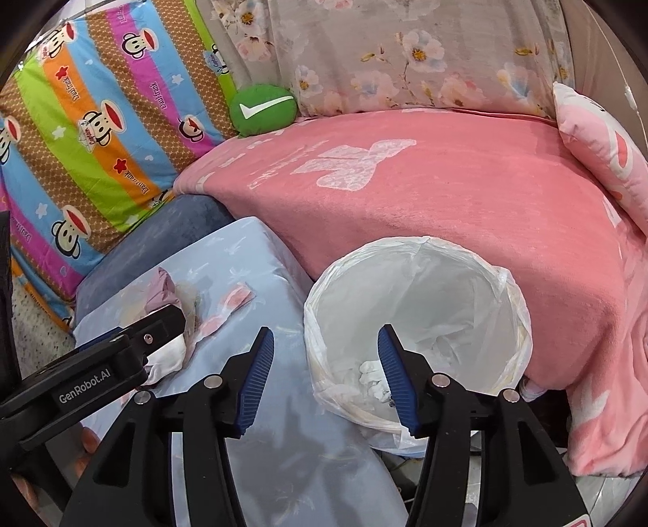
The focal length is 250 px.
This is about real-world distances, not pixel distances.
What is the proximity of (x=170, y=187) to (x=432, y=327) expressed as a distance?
120.9 centimetres

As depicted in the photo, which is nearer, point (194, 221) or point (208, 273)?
point (208, 273)

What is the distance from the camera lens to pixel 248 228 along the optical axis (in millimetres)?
517

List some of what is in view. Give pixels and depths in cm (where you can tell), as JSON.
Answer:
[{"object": "floral cover", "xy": [405, 53]}, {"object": "striped monkey-print pillow", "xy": [93, 134]}, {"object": "pink pillow", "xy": [600, 146]}, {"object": "white liner", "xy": [417, 292], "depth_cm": 37.3}, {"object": "pink blanket", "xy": [446, 203], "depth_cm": 32.6}, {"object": "round green cushion", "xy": [263, 110], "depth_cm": 103.8}]

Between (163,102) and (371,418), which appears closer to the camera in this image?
(371,418)

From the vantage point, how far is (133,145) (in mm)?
726

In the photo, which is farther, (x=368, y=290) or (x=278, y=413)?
(x=368, y=290)

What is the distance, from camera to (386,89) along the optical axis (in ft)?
2.522

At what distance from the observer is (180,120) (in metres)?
0.859

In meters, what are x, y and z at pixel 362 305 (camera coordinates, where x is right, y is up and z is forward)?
(0.057, -0.050, 0.380)

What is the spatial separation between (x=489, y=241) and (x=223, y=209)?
827 mm

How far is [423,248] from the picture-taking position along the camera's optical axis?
1.052 ft

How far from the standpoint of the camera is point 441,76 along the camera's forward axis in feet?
1.927

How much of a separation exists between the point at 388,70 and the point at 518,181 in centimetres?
70.6

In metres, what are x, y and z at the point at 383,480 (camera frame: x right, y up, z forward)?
(0.050, -0.179, 0.157)

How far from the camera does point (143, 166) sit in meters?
0.813

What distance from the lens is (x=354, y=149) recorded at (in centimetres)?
56.0

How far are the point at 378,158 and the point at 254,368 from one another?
1.660ft
